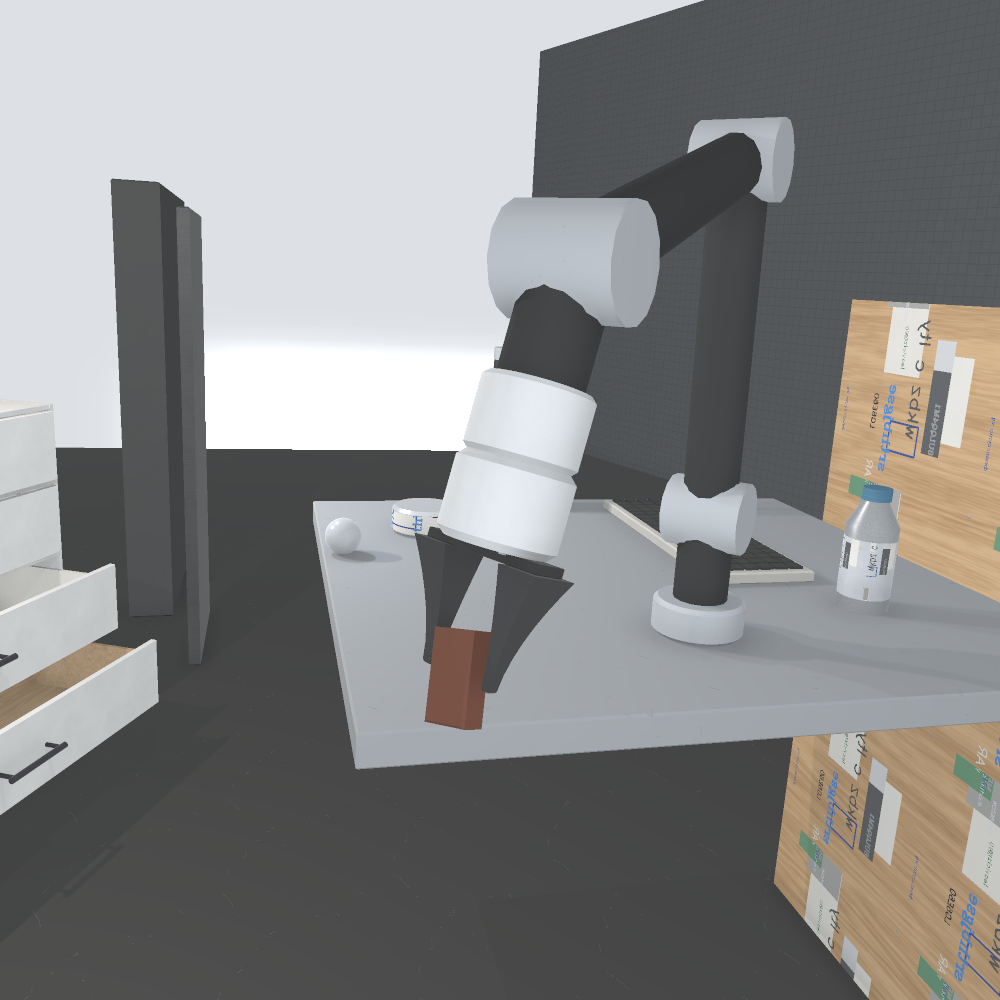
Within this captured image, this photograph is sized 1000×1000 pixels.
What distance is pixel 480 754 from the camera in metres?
0.704

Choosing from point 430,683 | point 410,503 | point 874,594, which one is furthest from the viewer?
point 410,503

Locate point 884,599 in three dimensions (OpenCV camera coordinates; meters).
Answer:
(0.406, 0.105, 0.986)

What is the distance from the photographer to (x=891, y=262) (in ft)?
13.060

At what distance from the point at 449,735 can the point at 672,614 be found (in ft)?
0.916

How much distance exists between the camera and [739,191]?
717mm

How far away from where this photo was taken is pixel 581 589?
102.0cm

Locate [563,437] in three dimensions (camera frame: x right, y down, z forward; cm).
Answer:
(3.3, -3.3, 49.0)

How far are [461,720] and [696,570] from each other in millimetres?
430

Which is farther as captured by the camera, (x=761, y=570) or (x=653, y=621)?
(x=761, y=570)

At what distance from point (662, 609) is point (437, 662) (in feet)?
1.356

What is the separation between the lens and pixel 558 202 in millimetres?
499

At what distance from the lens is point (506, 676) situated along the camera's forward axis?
78.6 cm

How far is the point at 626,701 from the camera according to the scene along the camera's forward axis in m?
0.751

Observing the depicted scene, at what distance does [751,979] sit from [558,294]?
1.368 metres

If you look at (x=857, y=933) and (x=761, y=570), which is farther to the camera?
(x=857, y=933)

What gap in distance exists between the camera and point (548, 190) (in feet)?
19.911
